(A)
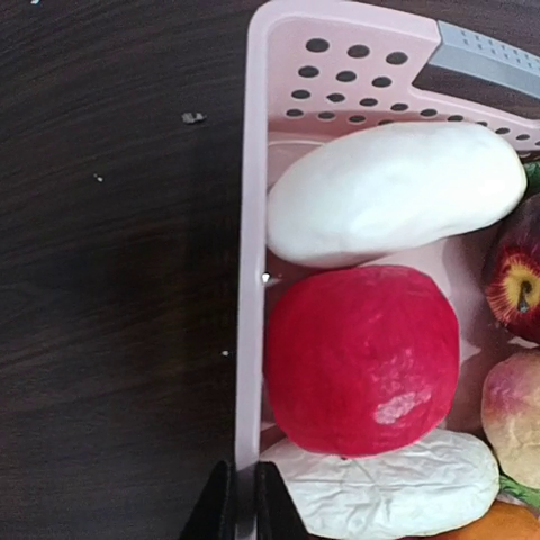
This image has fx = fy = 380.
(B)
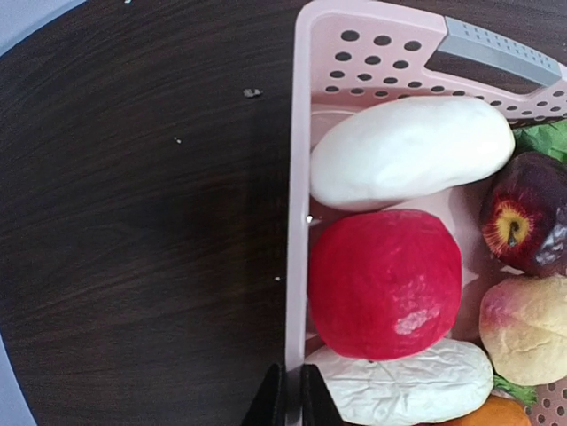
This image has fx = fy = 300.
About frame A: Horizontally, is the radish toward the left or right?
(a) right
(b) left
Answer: a
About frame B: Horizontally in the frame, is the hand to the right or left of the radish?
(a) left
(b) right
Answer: a
